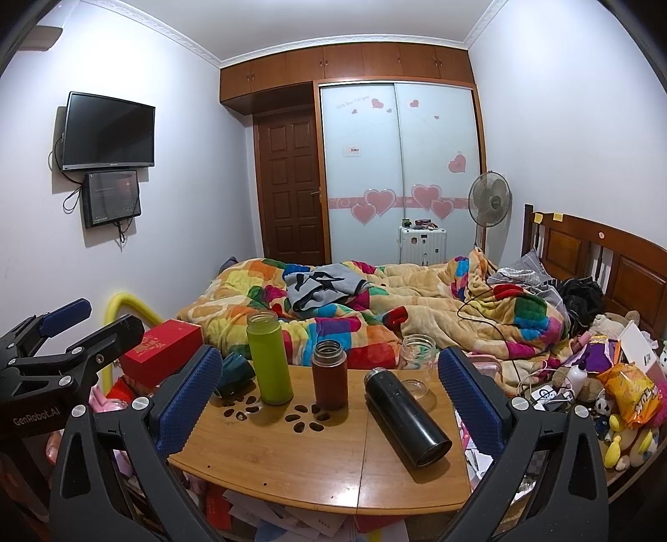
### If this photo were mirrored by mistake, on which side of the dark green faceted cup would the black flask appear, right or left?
left

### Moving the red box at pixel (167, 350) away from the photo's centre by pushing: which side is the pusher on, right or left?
right

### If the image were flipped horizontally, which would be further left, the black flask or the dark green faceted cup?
the black flask

